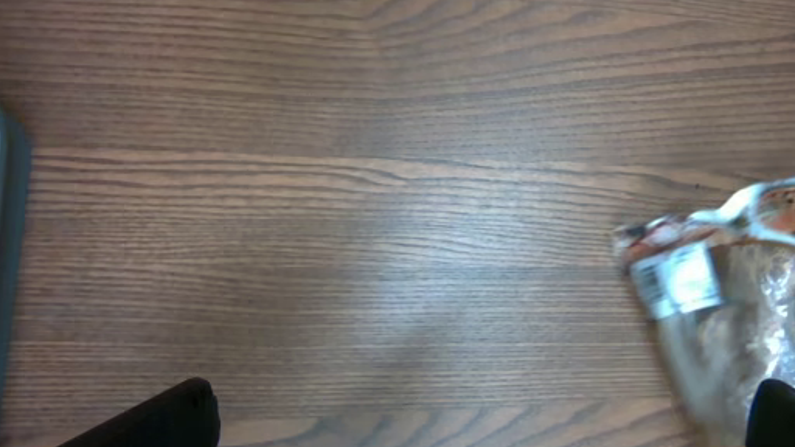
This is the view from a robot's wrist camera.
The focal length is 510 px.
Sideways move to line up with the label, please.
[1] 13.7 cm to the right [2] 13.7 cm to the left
1
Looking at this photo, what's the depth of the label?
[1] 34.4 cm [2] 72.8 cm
1
